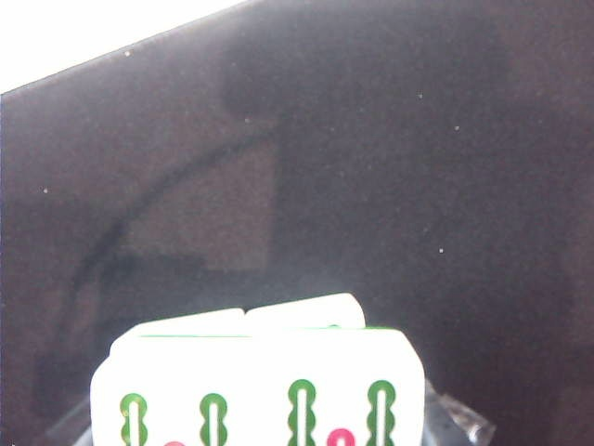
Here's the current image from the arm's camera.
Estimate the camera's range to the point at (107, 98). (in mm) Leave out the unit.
129
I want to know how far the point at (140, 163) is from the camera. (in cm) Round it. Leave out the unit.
13
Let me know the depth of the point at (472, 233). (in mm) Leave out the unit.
132
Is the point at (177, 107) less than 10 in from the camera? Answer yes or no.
yes
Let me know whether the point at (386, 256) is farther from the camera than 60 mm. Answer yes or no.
yes
